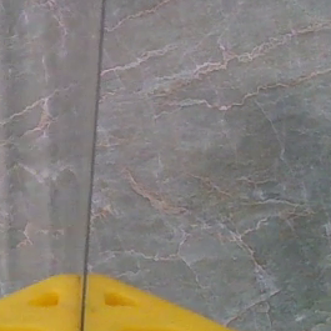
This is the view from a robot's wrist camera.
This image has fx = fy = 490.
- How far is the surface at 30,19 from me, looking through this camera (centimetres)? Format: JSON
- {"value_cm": 20.8}
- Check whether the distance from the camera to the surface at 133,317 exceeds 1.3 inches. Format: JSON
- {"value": true}
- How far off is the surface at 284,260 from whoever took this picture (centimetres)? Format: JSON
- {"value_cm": 20.0}
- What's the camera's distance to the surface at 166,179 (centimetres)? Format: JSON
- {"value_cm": 20.5}
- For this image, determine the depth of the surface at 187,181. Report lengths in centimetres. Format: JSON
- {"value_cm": 20.3}
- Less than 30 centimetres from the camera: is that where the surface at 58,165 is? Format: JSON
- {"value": true}
